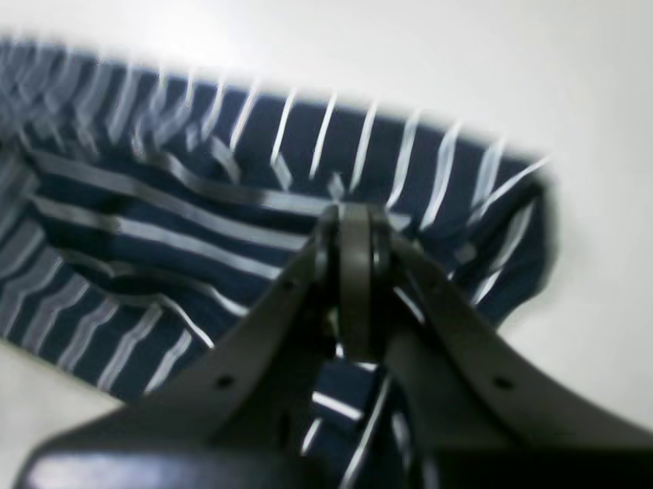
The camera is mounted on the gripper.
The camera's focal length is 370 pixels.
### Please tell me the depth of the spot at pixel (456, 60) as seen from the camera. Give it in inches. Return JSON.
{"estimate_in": 9.9}

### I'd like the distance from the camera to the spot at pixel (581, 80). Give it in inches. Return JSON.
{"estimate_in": 9.2}

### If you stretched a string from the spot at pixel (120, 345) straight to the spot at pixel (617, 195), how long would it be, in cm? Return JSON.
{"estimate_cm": 33.0}

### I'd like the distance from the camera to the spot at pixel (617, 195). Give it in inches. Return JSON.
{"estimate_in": 8.4}

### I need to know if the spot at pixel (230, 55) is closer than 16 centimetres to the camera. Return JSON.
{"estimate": false}

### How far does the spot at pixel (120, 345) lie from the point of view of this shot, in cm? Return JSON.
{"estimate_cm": 25.5}

